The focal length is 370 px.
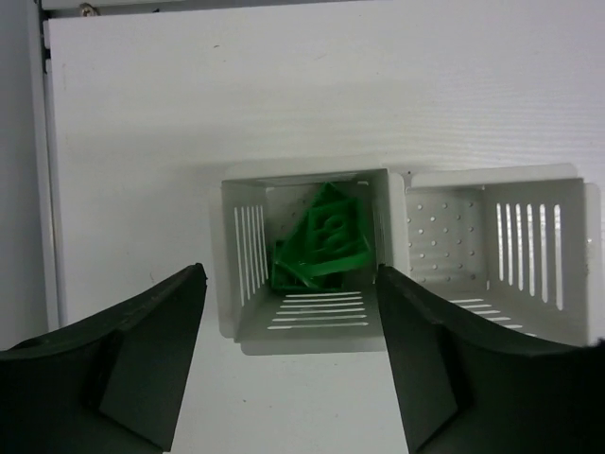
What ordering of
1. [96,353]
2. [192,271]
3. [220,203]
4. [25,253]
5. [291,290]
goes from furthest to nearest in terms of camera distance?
[25,253] → [291,290] → [220,203] → [192,271] → [96,353]

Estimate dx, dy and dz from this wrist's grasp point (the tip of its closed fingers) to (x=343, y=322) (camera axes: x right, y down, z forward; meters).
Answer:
(0.026, 0.029, 0.039)

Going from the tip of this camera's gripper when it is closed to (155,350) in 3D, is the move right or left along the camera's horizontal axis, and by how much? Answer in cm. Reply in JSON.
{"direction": "left", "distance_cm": 3.5}

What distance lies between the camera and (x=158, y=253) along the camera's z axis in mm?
279

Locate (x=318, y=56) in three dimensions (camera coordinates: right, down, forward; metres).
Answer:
(0.008, -0.120, 0.260)

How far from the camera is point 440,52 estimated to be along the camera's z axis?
0.831ft

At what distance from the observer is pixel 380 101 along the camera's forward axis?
0.849 feet

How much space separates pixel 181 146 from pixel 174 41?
76mm

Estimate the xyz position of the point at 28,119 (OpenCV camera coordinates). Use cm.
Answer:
(-25.0, -9.7, 33.0)

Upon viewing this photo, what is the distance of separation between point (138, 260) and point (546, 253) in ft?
0.873

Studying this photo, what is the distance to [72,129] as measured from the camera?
277 mm

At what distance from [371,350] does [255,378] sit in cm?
14.7

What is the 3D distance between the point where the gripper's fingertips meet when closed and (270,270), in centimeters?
10.7

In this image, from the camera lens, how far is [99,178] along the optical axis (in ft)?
0.913

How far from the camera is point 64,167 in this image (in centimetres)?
28.0

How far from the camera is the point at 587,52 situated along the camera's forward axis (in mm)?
246

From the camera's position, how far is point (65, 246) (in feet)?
0.932

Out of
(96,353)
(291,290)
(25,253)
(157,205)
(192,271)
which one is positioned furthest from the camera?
(25,253)

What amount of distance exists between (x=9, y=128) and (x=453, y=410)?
0.422m

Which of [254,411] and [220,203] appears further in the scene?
[254,411]

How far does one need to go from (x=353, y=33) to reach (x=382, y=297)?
0.200 metres

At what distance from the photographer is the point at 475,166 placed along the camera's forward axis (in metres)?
0.257

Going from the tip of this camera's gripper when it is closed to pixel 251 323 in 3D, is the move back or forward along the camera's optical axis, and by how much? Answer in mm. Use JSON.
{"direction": "forward", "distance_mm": 44}

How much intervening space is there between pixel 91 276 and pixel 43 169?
0.105 m

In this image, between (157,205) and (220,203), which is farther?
(157,205)

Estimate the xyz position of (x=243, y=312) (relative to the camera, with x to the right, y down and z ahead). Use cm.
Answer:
(-3.2, 4.3, 18.7)

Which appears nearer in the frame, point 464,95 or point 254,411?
point 464,95
